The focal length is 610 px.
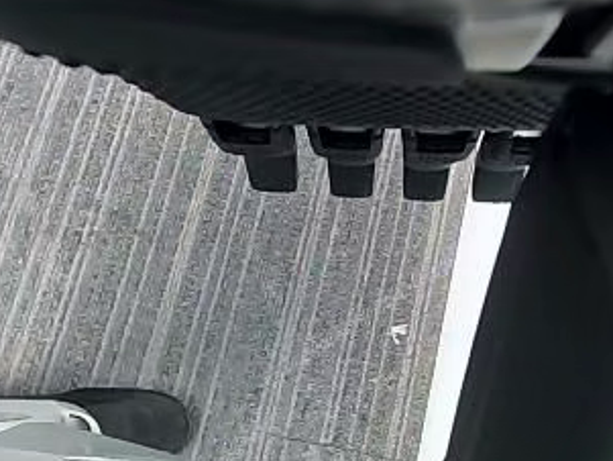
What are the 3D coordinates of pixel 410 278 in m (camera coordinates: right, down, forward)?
(0.107, 0.050, 0.614)

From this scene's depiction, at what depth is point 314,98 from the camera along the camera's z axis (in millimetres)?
74

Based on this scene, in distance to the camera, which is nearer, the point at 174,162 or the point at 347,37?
the point at 347,37

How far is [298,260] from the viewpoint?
23.83 inches

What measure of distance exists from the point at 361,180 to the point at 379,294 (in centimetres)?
48.1

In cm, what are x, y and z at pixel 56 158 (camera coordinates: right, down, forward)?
(-22.8, -6.4, 60.2)

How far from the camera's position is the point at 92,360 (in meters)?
0.567

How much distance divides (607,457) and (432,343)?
578 mm

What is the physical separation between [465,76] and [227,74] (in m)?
0.024

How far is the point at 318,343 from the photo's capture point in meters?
0.589

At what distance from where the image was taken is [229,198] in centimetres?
61.2

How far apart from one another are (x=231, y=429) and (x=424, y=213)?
289 mm

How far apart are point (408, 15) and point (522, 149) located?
5.3 cm

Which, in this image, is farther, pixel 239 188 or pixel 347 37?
pixel 239 188

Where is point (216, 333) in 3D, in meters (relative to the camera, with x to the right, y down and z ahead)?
(-0.083, 0.098, 0.582)

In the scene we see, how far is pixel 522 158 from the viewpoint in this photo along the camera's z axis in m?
0.099

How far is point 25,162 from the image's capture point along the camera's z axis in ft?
1.963

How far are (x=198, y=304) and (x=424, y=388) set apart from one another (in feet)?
0.773

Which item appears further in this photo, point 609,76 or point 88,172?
point 88,172

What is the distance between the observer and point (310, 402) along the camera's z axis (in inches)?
22.69

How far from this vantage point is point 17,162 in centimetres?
59.8
